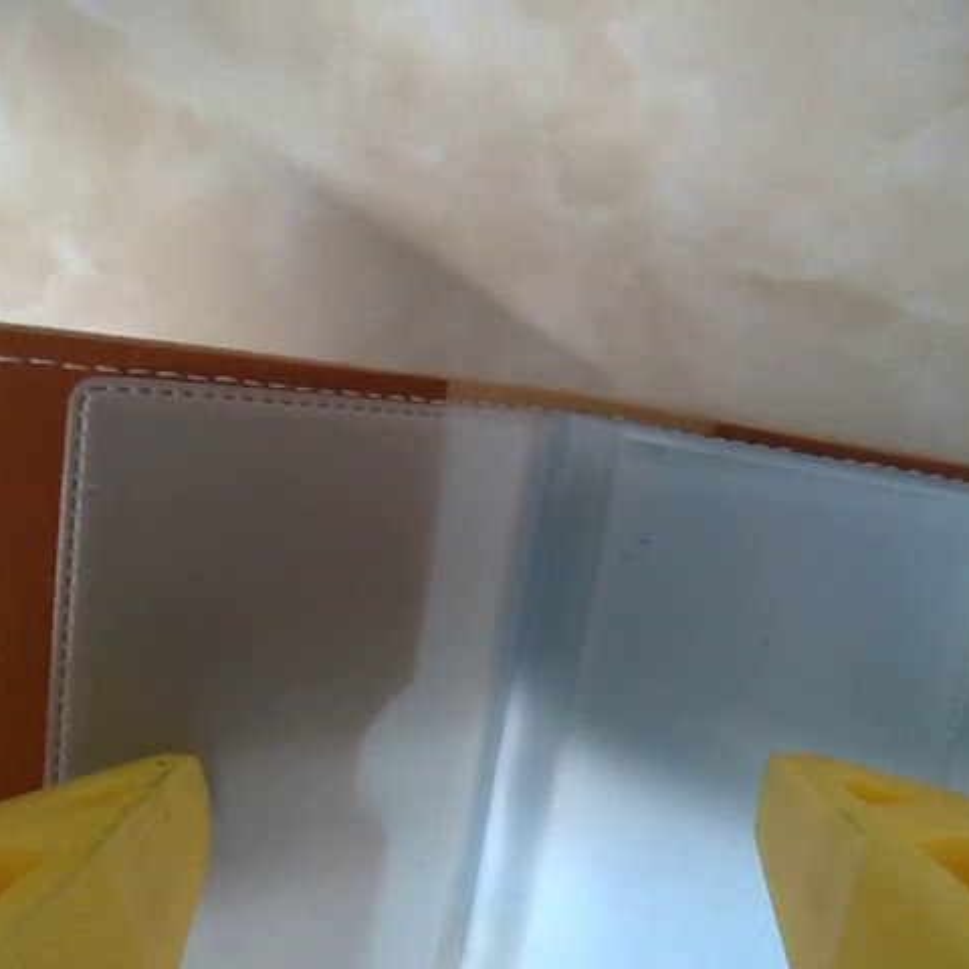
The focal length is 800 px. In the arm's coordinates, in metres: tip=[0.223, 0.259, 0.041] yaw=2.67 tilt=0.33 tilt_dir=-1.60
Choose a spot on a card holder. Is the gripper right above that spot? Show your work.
Card holder: at (485, 661)
Where the gripper would land: (504, 713)
Gap right in the picture ≈ -0.002 m
Gap up in the picture ≈ 0.008 m
Picture right, in the arm's axes = (cos(yaw), sin(yaw)) = (cos(2.67), sin(2.67)) = (-0.891, 0.454)
Picture up, in the arm's axes = (-sin(yaw), cos(yaw)) = (-0.454, -0.891)
Move = gap right × picture right + gap up × picture up = -0.002 × (-0.891, 0.454) + 0.008 × (-0.454, -0.891) = (-0.002, -0.008) m
New position = tip + move = (0.223, 0.259) + (-0.002, -0.008) = (0.221, 0.251) m
Distance to move = √((-0.002)² + (-0.008)²) = 0.008 m
Lined up (within 0.02 m)? 0.008 < 0.02, so yes
